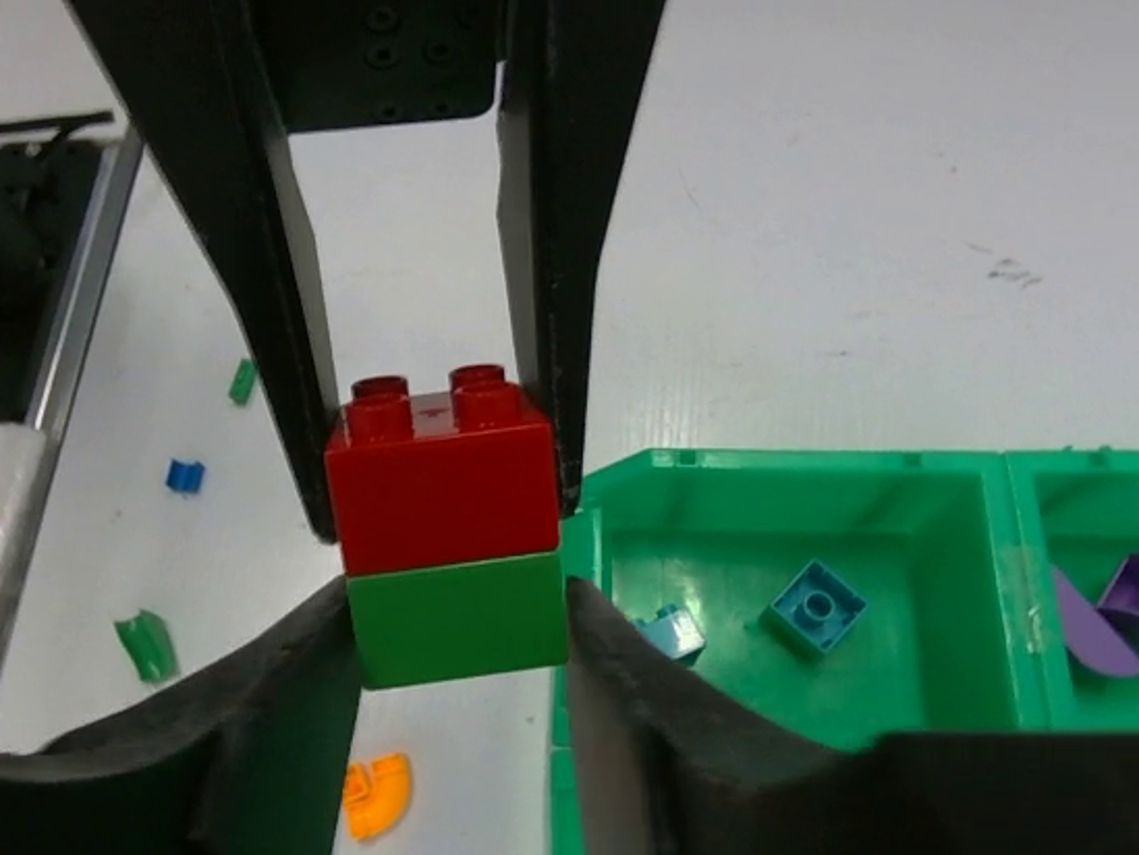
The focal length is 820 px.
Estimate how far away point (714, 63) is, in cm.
50.6
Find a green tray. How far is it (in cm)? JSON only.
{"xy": [947, 540], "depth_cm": 35.1}
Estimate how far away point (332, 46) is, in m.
0.13
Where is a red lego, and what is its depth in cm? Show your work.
Location: (440, 478)
Edge pixels: (330, 481), (552, 453)
Span in pixels = sqrt((552 - 330)^2 + (481 - 453)^2) = 224 px
Real span ≈ 3.1 cm
Distance from the camera = focal length * real span / span in pixels = 820 * 3.1 / 224 = 11.3 cm
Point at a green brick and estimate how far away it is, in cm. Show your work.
Location: (486, 617)
Edge pixels: (356, 634), (563, 608)
Span in pixels = sqrt((563 - 356)^2 + (634 - 608)^2) = 209 px
Real span ≈ 3.1 cm
Distance from the camera = focal length * real span / span in pixels = 820 * 3.1 / 209 = 12.2 cm
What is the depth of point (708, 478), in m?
0.34
